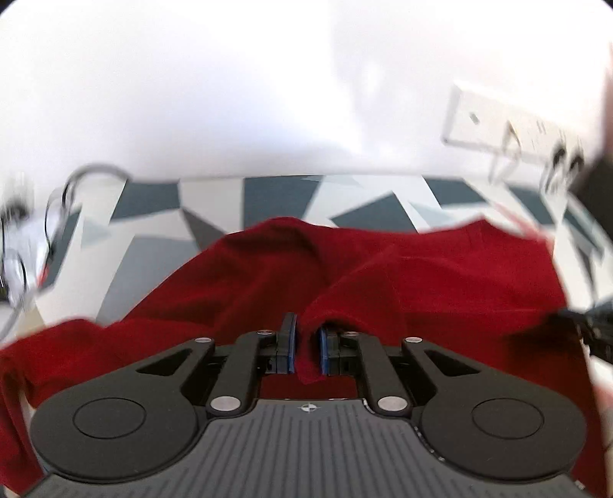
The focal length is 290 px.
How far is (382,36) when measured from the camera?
0.268 m

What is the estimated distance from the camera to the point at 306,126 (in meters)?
0.356

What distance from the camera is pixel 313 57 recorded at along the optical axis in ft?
0.942

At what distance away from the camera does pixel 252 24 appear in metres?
0.248

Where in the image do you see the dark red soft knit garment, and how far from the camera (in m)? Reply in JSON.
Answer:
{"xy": [440, 276], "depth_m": 0.253}

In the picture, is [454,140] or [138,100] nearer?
[138,100]

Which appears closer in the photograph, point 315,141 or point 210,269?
point 210,269

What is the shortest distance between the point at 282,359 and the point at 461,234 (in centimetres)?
27.5

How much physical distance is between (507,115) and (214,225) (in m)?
0.471

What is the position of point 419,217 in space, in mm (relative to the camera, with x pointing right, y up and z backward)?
(143, 50, -349)

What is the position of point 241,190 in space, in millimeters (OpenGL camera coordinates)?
(-86, 86, -364)

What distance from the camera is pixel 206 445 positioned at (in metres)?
0.046

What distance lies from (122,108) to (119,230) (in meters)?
0.170

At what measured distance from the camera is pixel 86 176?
343 mm

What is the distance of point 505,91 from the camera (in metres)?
0.311

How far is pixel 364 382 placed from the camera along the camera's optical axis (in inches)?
2.84

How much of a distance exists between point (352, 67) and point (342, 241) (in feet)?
0.744

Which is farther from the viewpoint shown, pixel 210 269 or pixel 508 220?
pixel 508 220
